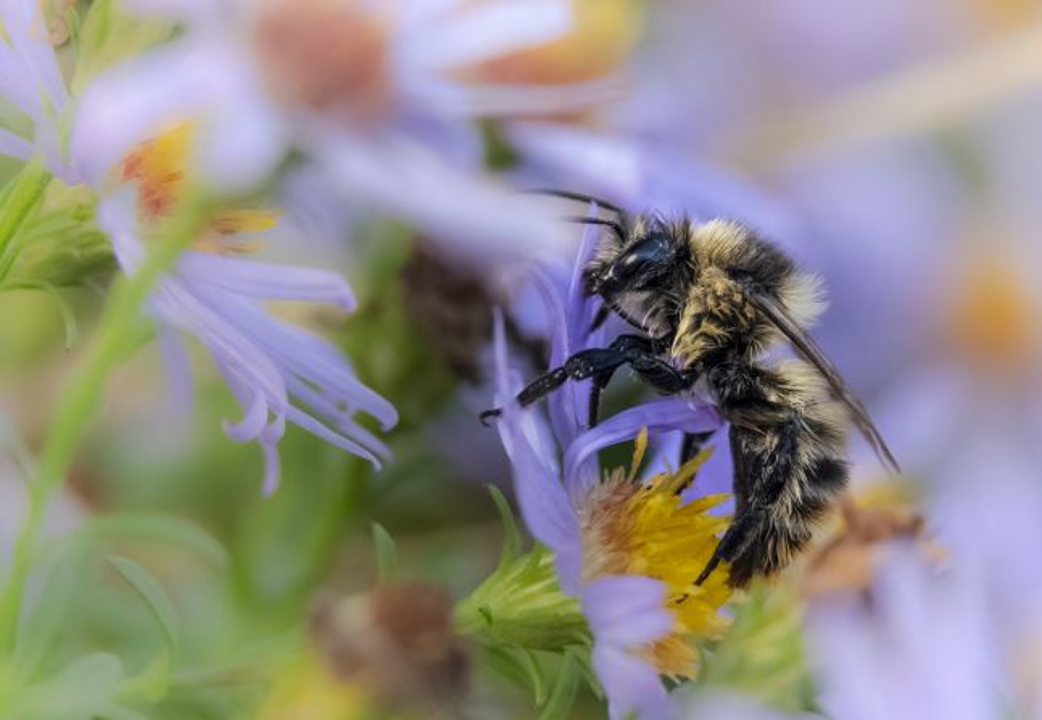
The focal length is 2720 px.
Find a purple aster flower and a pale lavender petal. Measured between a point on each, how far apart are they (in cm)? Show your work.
Purple aster flower: at (240, 318), depth ~ 8.8 cm
Pale lavender petal: at (537, 479), depth ~ 8.8 cm
Difference across the image ~ 1.1 cm
Depth difference = 8.8 - 8.8 = 0.0 cm
Total distance = sqrt(difference across the image**2 + depth difference**2) = sqrt(1.1**2 + 0.0**2) = 1.1 cm
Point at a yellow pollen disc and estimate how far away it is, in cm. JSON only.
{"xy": [661, 553], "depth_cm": 9.4}
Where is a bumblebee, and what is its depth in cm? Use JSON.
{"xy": [725, 351], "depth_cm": 10.1}
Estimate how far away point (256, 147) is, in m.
0.074
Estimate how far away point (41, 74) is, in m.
0.084
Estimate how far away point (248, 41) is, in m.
0.079
